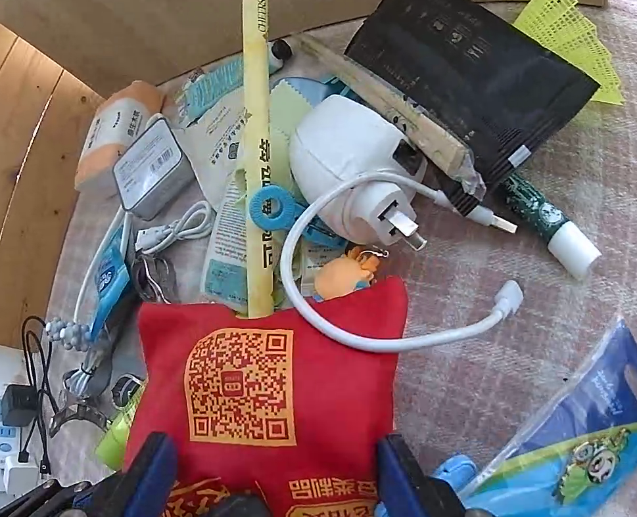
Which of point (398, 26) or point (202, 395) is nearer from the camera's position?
point (202, 395)

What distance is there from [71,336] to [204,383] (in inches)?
8.69

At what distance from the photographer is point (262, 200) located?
18.0 centimetres

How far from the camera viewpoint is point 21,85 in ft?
1.311

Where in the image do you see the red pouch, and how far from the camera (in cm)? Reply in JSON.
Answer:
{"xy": [265, 397], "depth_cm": 11.2}

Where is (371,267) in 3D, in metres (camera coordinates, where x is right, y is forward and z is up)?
(0.023, 0.178, -0.003)

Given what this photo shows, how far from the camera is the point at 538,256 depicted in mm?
153

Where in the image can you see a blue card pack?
[574,443]

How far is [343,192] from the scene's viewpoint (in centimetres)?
16.0

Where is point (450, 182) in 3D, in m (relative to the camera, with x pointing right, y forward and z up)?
(0.053, 0.157, 0.032)

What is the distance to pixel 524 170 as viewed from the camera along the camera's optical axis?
16.7 centimetres

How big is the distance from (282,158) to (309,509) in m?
0.155

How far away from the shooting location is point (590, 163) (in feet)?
0.487

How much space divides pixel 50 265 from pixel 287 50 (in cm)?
40.2

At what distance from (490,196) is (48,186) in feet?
1.661

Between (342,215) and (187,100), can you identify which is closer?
(342,215)

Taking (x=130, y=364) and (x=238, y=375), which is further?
(x=130, y=364)

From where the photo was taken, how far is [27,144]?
417mm

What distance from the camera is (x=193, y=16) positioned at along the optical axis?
0.292 meters
